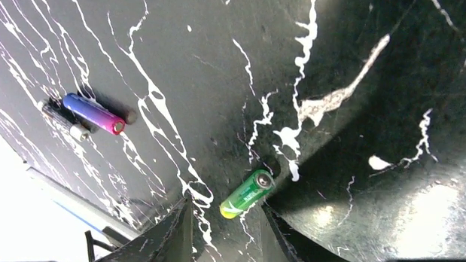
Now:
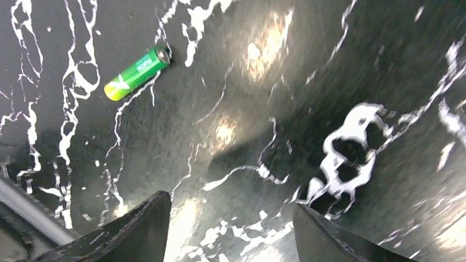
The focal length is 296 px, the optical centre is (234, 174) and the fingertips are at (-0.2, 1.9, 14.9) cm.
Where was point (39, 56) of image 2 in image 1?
[158, 180]
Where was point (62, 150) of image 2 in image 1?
[207, 241]
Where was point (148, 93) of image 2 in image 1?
[262, 204]
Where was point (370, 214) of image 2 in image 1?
out of view
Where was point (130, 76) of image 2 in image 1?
[239, 203]
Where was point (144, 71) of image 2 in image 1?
[250, 198]
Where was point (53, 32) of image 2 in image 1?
[158, 162]
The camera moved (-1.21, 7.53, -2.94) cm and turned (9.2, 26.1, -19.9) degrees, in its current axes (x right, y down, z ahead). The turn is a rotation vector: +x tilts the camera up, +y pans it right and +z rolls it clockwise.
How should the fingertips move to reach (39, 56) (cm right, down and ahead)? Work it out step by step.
Match in image 1: (158, 180)
Lens distortion: small
Corrected for the turn = (158, 180) rotated by (-9.2, -26.1, 19.9) degrees = (-24, 174)
Disparity in y = 174 - 56 = 118 px
Pixels from centre = 174 - 174 = 0 px
Depth = (focal length × move down - pixels from centre × move ahead) / disparity = (296 × 7.53 - 0 × (-2.94)) / 118 = (2228.88 - 0) / 118 = 2228.88 / 118 = 18.9 cm
Right of the camera ≈ -12.6 cm
Down from the camera ≈ -7.7 cm
From the fingertips = (right, down, depth) - fingertips = (-12.6, -7.7, 18.9) - (-0.2, 1.9, 14.9) = (-12.4, -9.6, 4.0) cm
Between the fingers? no
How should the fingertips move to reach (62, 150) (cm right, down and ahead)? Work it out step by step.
Match in image 1: (207, 241)
Lens distortion: small
Corrected for the turn = (207, 241) rotated by (-9.2, -26.1, 19.9) degrees = (12, 267)
Disparity in y = 267 - 150 = 117 px
Pixels from centre = 267 - 174 = 93 px
Depth = (focal length × move down - pixels from centre × move ahead) / disparity = (296 × 7.53 - 93 × (-2.94)) / 117 = (2228.88 - (-273.42)) / 117 = 2502.3 / 117 = 21.4 cm
Right of the camera ≈ -12.6 cm
Down from the camera ≈ -1.8 cm
From the fingertips = (right, down, depth) - fingertips = (-12.6, -1.8, 21.4) - (-0.2, 1.9, 14.9) = (-12.4, -3.7, 6.5) cm
Between the fingers? no
